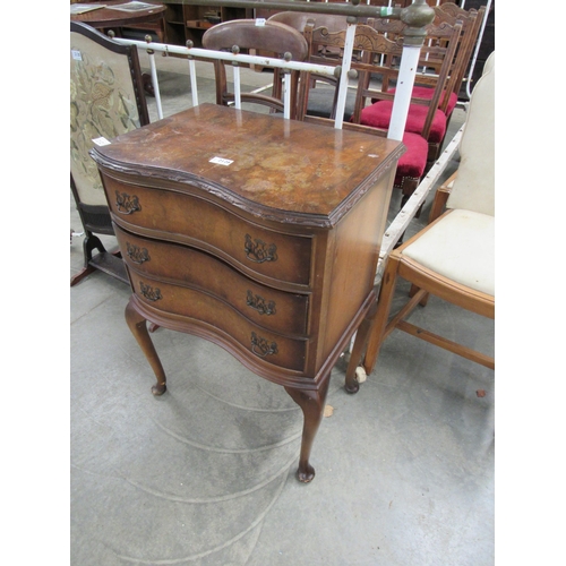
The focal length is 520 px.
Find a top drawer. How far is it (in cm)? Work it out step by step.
Position in the image: (209, 231)
Edge pixels: (105, 190), (309, 267)
Size in the image = √((309 - 105)² + (267 - 190)²) = 218 px
Actual size ≈ 43.5 cm
Depth = focal length · actual size / size in the image = 520 · 43.5 / 218 = 103.8 cm
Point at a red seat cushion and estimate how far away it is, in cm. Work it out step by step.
Position in the image: (412, 119)
Edge pixels: (361, 111), (445, 126)
Size in the image = √((445 - 361)² + (126 - 111)²) = 85 px
Actual size ≈ 38.6 cm
Depth = focal length · actual size / size in the image = 520 · 38.6 / 85 = 236.1 cm
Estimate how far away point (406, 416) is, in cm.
151.7
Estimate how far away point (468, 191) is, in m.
1.542
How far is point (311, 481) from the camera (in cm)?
135.1
